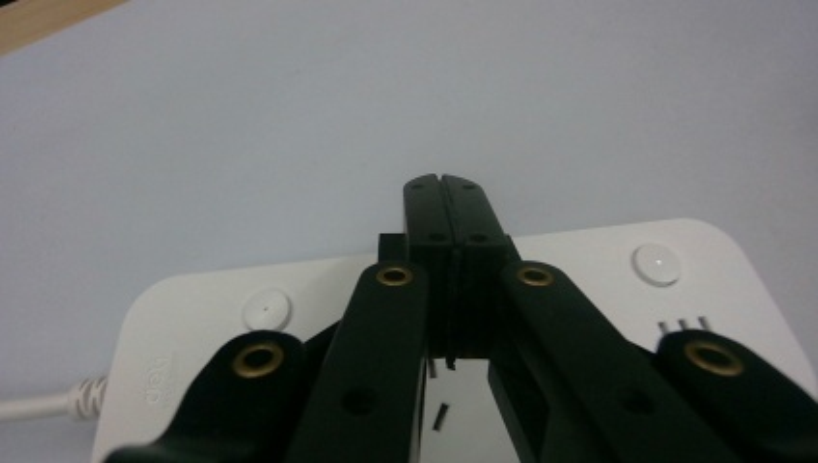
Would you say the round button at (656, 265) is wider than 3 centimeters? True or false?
false

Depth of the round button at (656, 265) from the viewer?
Its depth is about 13.4 centimeters.

